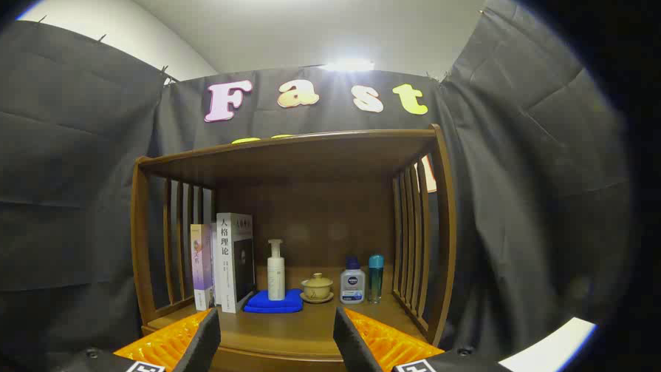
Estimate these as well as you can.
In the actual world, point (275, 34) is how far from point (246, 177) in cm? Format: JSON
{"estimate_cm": 267.0}
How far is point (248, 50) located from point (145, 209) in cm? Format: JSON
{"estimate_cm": 300.0}
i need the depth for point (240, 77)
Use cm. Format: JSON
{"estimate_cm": 139.4}
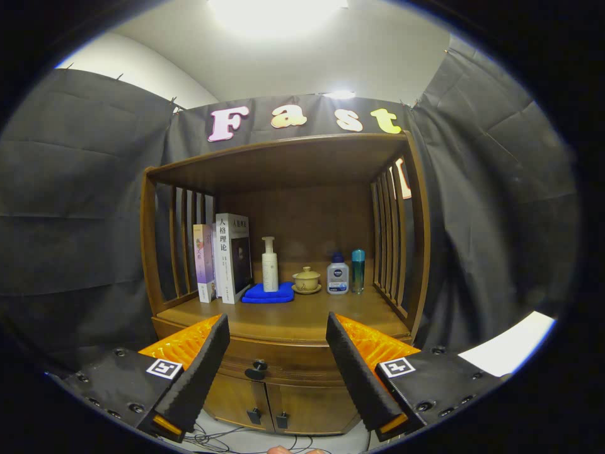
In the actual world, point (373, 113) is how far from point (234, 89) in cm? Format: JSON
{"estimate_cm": 235.3}
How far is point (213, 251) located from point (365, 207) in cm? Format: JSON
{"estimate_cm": 48.6}
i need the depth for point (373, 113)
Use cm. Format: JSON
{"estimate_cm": 124.6}
